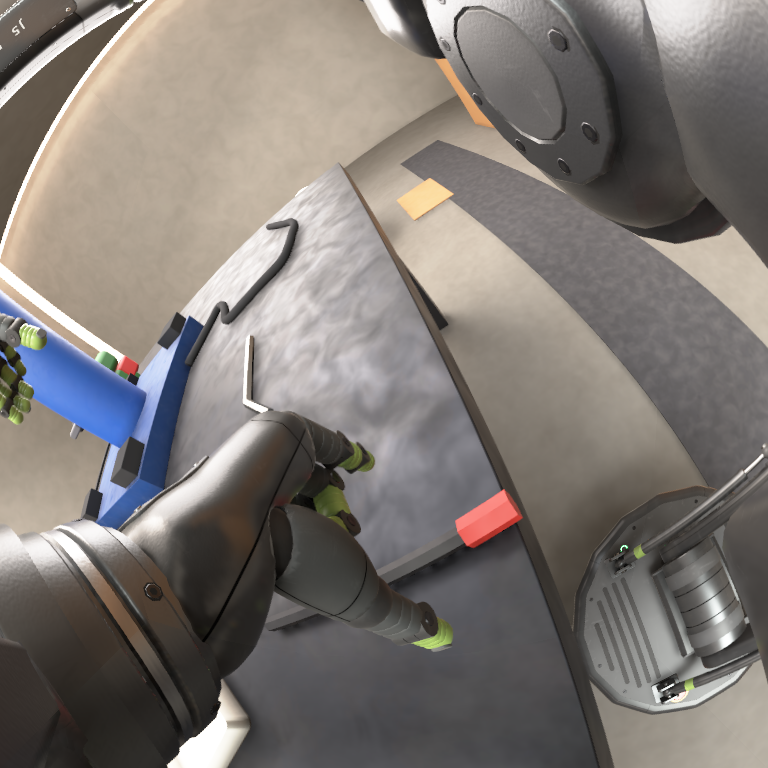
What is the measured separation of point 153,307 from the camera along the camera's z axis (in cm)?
535.6

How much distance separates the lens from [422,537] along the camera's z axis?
25.2 centimetres

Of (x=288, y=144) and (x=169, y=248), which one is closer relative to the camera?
(x=288, y=144)

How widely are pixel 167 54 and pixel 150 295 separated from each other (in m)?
4.129

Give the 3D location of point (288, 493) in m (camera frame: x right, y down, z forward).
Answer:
(-0.030, 0.035, 0.104)

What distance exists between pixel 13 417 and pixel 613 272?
1.688 metres

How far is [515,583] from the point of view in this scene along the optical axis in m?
0.194

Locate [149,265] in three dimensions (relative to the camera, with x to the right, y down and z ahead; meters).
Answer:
(-4.018, -2.030, 4.791)

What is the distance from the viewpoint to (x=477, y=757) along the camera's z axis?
5.08 inches

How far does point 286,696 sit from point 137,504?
23.53 inches

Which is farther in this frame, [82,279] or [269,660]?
[82,279]

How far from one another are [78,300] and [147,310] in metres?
1.586

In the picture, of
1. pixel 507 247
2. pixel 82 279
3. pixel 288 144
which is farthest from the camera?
pixel 82 279

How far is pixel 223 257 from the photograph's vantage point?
5109 mm

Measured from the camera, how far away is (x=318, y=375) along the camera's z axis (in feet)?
1.457

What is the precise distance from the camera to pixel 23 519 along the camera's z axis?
2.832 meters

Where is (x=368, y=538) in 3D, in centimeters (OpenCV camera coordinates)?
(-1.3, 13.2, 27.9)

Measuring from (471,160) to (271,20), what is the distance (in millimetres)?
3766

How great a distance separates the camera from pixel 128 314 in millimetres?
5283

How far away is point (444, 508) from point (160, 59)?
19.660 ft

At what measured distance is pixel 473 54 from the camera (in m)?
0.050

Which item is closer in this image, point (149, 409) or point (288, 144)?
point (149, 409)

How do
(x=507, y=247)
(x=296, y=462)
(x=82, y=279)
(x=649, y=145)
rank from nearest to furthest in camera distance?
(x=649, y=145), (x=296, y=462), (x=507, y=247), (x=82, y=279)
